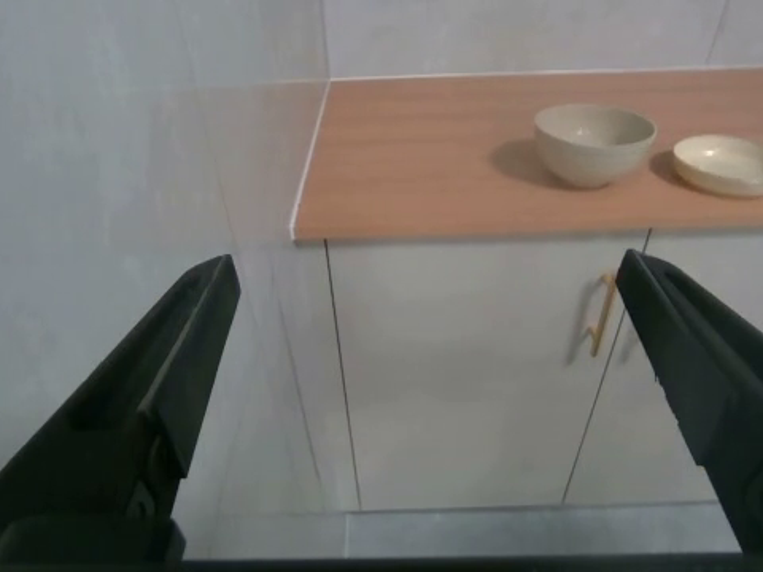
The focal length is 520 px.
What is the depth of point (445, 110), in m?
0.876
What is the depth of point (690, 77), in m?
1.020
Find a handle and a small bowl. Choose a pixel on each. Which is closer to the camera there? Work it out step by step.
Handle: pixel (596, 331), depth ≈ 68.8 cm
Small bowl: pixel (601, 153), depth ≈ 57.8 cm
Comparison: 57.8 < 68.8
Answer: small bowl
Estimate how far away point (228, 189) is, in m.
0.382
